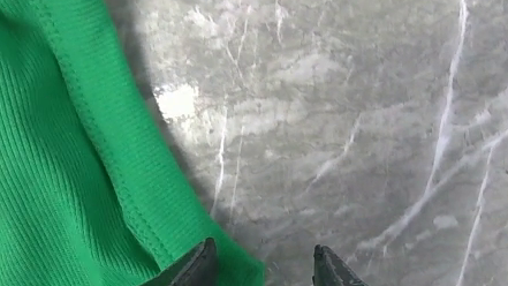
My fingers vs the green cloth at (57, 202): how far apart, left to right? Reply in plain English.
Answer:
Relative to the jaws, the side-to-side position of the green cloth at (57, 202) is 0.063 meters left.
